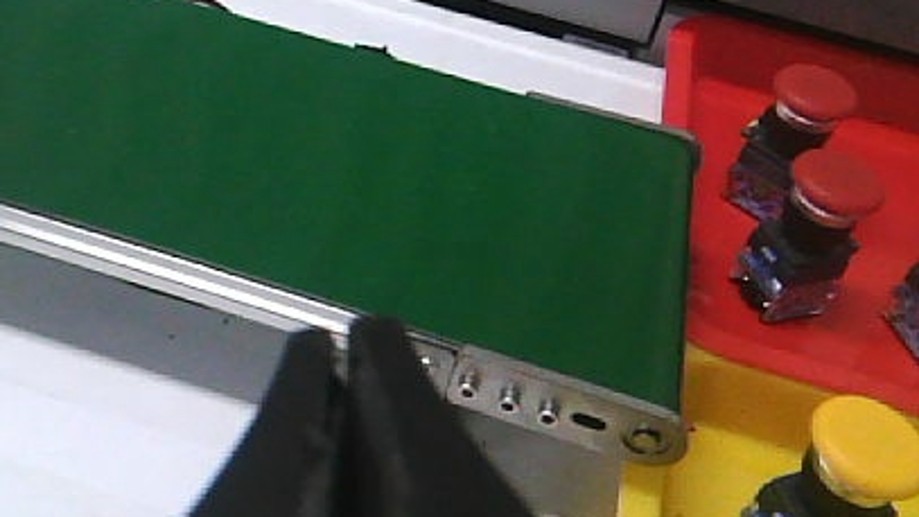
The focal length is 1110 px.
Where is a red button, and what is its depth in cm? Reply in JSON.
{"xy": [836, 183], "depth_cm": 46.4}
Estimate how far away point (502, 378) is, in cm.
38.4
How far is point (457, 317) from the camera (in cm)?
39.5
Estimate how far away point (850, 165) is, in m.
0.47
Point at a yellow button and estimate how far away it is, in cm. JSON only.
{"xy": [872, 454], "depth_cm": 36.1}
